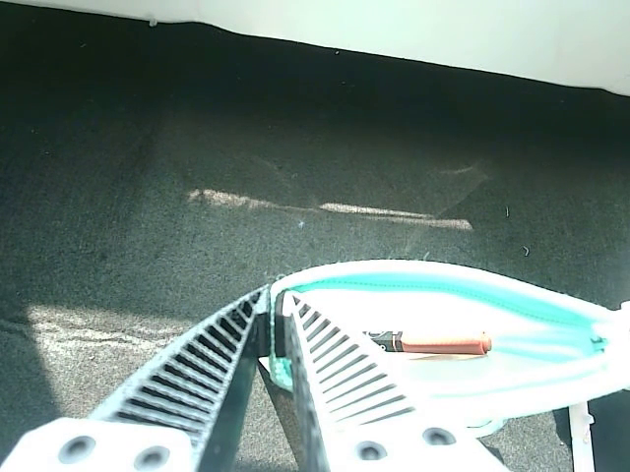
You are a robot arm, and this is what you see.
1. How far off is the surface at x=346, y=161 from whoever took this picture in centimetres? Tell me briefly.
That's 34.3 centimeters.
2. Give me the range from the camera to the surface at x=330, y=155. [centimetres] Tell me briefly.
That's 34.4 centimeters.
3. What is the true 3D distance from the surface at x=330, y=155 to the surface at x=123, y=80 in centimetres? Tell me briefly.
roughly 17.8 centimeters
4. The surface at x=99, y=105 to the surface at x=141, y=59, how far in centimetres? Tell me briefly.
Estimated: 5.2 centimeters.
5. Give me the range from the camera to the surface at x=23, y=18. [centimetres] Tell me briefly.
Close to 37.4 centimeters.
